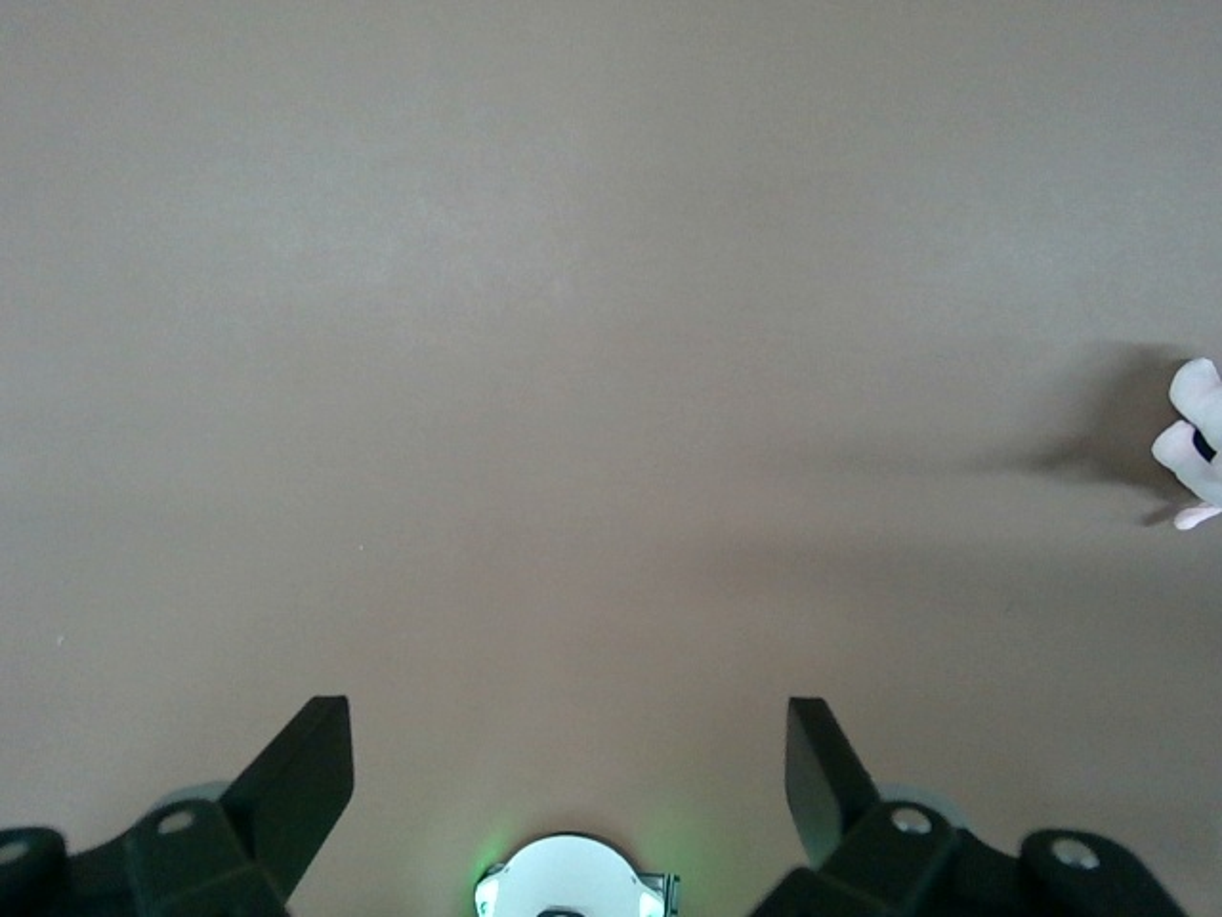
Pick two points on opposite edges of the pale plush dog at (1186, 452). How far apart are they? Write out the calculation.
True span ≈ 13.9 cm
Edge pixels: (1186, 363), (1186, 528)
Span in pixels = 528 − 363 = 165 px
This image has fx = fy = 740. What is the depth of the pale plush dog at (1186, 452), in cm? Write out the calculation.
Depth = focal length × true span ÷ span in pixels = 740 × 13.9 ÷ 165 = 62.3 cm
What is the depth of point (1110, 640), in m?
0.65
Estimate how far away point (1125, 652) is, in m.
0.65
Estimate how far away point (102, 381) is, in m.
0.66
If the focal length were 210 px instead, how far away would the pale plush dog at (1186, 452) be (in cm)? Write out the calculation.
Depth = focal length × true span ÷ span in pixels = 210 × 13.9 ÷ 165 = 17.7 cm
